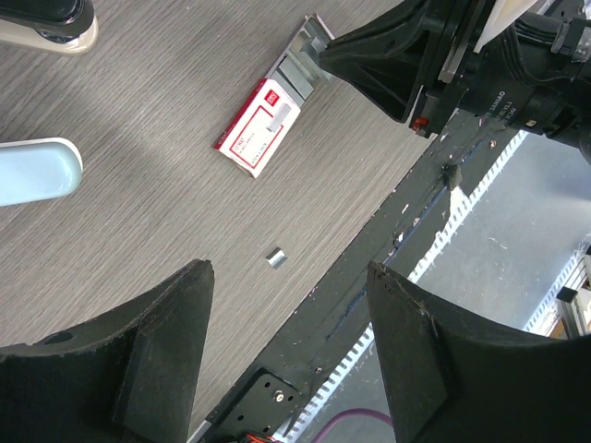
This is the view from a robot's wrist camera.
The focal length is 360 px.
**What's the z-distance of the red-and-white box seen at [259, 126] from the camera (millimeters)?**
Roughly 282 mm.

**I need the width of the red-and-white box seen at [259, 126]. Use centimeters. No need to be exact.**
4 cm, roughly.

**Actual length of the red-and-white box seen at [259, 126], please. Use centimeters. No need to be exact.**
7 cm, roughly.

